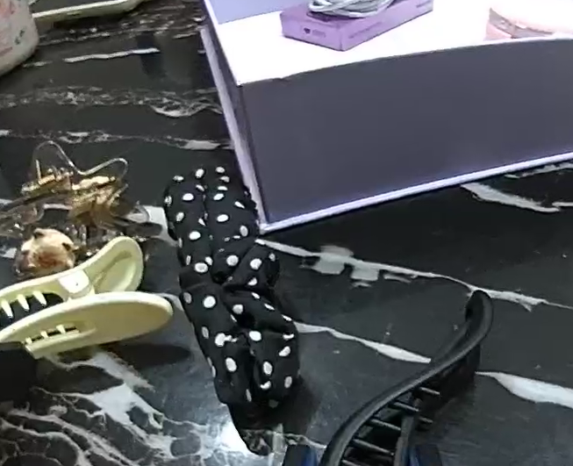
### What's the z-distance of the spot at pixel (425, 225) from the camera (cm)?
18.4 cm.

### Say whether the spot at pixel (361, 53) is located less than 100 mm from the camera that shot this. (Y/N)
N.

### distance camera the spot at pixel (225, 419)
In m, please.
0.141 m.

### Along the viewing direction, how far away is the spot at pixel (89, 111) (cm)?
29.6 cm.

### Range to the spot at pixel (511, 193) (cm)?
19.1 cm.

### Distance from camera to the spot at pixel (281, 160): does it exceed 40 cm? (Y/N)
N.

